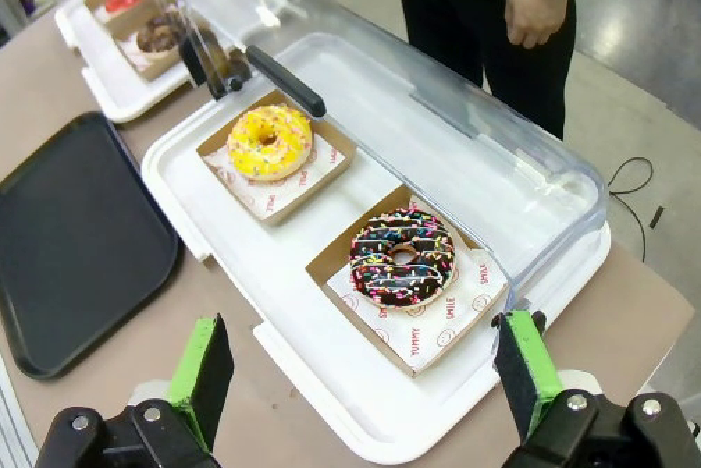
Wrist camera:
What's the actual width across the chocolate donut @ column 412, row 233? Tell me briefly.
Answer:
Approximately 9 centimeters.
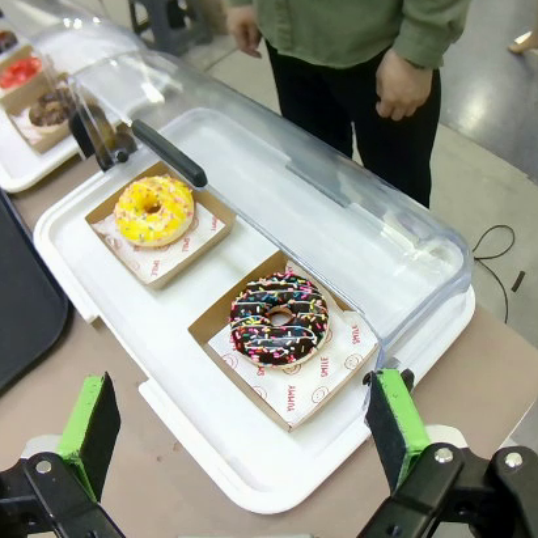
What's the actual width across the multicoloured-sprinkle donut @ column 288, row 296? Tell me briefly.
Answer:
Approximately 9 centimeters.
